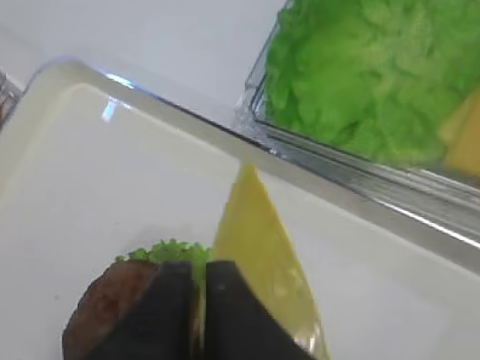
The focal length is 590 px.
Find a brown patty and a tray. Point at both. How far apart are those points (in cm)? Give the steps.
Brown patty: pixel (116, 290), depth ≈ 34.4 cm
Tray: pixel (97, 171), depth ≈ 42.4 cm
Gap in the image plane ≈ 7.5 cm
Depth gap = 42.4 − 34.4 = 8.0 cm
Straight-line distance = √(gap in the image plane² + depth gap²) = √(7.5² + 8.0²) = 11.0 cm
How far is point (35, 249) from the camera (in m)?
0.425
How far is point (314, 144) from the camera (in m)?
0.317
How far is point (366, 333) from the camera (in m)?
0.324
